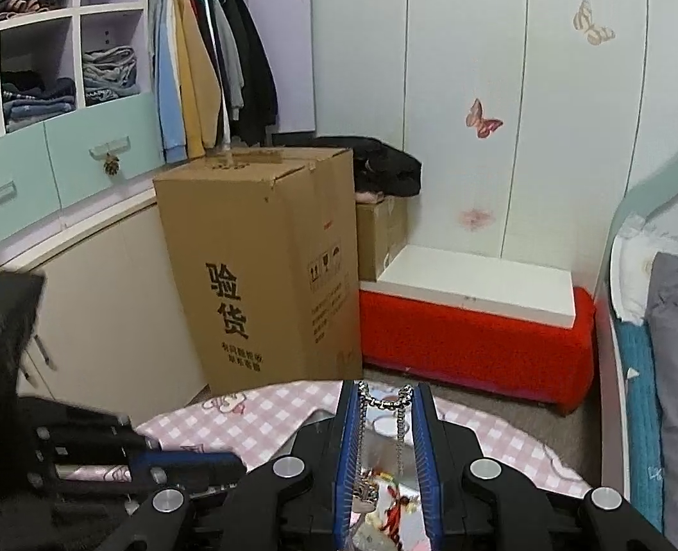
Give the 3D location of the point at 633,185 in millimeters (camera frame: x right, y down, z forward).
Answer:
(928, -305, 993)

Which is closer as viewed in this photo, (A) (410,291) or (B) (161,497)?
(B) (161,497)

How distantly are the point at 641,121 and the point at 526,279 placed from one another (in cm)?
66.2

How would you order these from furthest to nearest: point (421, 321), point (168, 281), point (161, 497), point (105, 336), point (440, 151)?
point (440, 151)
point (421, 321)
point (168, 281)
point (105, 336)
point (161, 497)

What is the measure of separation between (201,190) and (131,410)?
67.3cm

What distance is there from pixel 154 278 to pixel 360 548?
100.9 cm

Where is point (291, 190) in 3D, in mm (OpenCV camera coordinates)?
(-100, -175, 807)

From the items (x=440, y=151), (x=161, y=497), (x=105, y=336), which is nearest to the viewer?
(x=161, y=497)

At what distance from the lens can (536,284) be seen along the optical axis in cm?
115.7

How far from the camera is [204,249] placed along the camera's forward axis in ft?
3.138

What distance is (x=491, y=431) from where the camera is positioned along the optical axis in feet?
1.117

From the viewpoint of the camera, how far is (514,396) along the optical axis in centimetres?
115.7

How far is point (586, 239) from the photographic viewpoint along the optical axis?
1156 mm

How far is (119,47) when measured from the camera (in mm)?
890

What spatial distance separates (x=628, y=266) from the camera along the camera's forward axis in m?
0.969

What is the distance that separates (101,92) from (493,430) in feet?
3.857

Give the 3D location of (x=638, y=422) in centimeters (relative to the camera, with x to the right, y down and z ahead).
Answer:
(60.6, 29.8, 60.1)

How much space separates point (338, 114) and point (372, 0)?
448 millimetres

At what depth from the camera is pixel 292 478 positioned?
0.243ft

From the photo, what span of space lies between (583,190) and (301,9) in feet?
3.792

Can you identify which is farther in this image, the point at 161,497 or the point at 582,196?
the point at 582,196

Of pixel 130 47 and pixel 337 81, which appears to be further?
pixel 337 81

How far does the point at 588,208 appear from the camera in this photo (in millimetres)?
1110
